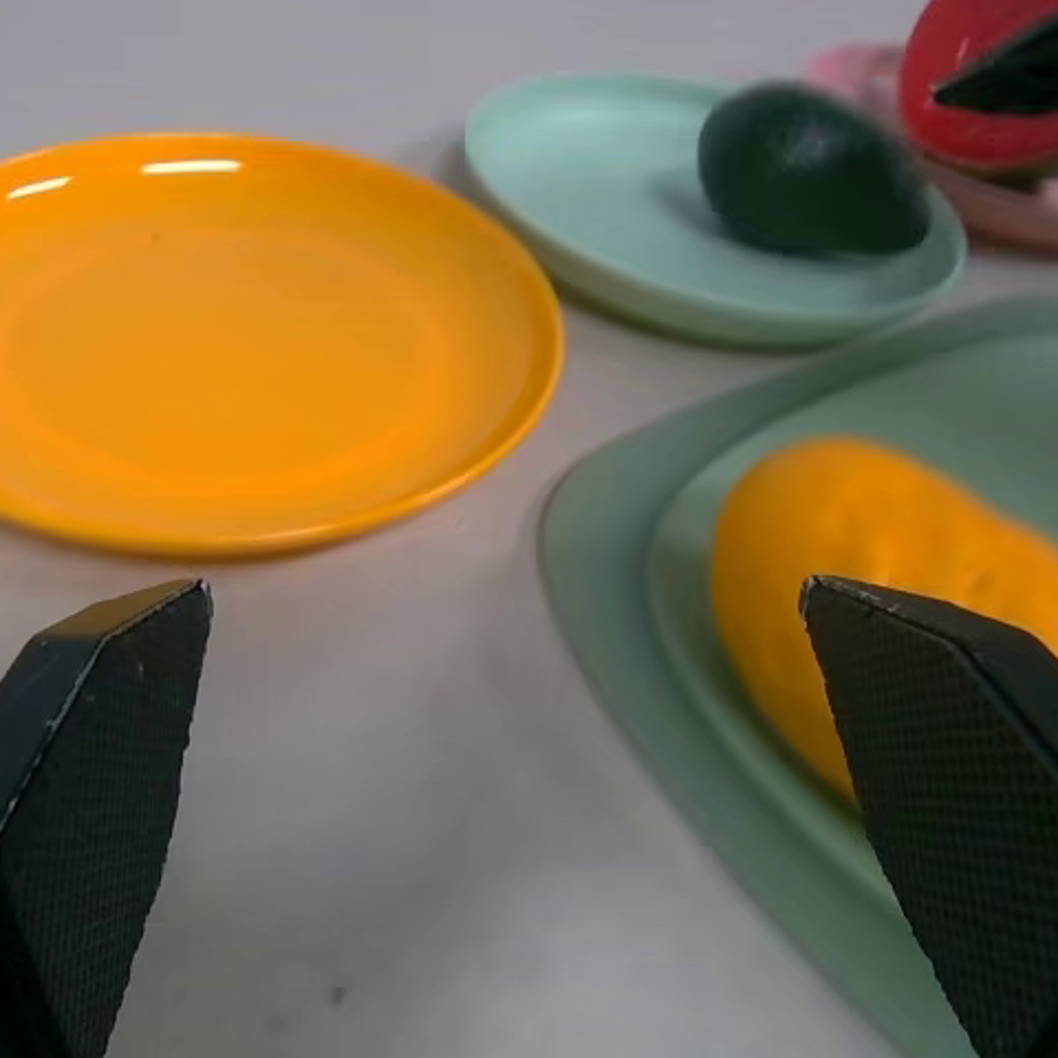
- Does a 15 centimeters opening suffice to grasp the avocado across its width?
= Yes
